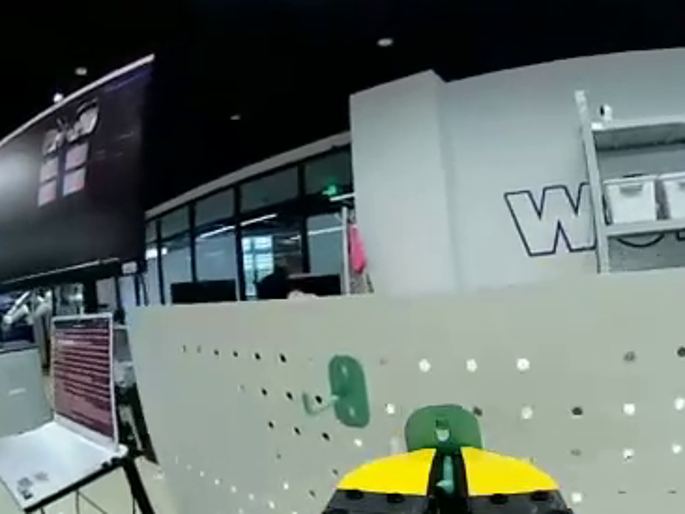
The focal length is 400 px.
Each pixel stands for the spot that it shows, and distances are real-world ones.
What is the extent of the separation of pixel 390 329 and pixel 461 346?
0.132 ft

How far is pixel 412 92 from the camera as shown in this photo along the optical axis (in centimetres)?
273.1

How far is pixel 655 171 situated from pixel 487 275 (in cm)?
137.6

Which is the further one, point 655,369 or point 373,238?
point 373,238

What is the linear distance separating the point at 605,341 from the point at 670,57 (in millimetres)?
3017

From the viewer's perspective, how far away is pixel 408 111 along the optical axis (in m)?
2.74

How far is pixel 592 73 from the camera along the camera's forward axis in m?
2.14

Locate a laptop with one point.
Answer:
(72, 404)

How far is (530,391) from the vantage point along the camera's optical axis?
16.5 cm

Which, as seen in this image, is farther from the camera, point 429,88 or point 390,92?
point 390,92

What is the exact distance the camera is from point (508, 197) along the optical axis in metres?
2.51

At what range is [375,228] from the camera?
2860 millimetres

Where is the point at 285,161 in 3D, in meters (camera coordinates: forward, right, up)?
(4.032, -0.620, 0.979)

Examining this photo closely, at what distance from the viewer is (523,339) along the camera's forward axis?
0.551ft

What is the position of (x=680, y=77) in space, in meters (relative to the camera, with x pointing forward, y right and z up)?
(1.751, 2.191, 1.293)

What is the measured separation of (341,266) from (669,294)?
3.56 m

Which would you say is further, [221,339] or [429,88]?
[429,88]

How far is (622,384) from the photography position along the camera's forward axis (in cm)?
14.0
